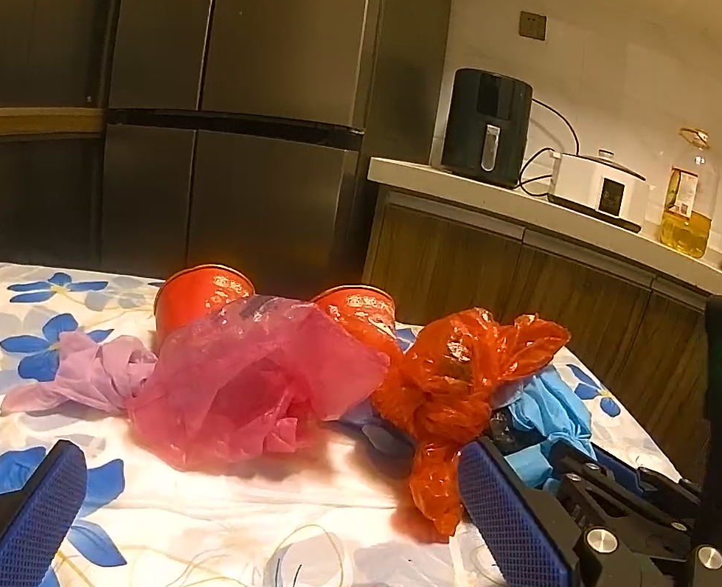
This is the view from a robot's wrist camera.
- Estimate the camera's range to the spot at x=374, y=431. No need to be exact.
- approx. 26 centimeters
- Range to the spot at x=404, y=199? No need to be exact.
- approx. 92 centimeters
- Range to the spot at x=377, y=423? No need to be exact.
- approx. 26 centimeters
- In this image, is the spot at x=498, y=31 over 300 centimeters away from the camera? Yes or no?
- no
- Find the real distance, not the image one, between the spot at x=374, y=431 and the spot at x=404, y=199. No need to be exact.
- approx. 72 centimeters
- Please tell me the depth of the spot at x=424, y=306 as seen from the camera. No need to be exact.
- approx. 96 centimeters
